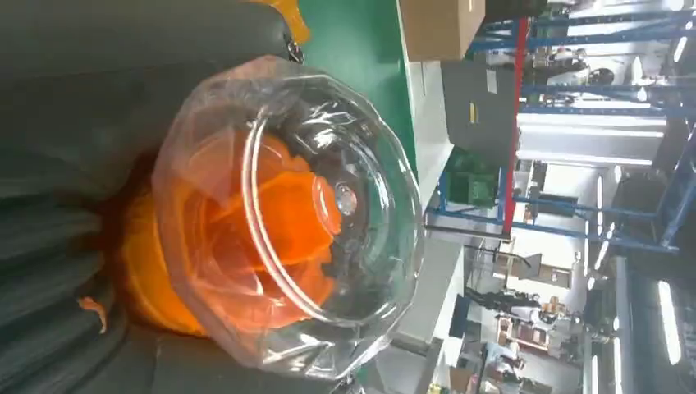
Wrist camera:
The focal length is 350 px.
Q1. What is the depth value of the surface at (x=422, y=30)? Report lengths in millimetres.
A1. Estimated at 715 millimetres.

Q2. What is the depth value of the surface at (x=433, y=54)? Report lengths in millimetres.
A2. Estimated at 742 millimetres.

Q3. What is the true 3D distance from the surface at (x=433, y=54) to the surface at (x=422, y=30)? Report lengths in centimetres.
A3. Best guess: 5 centimetres.

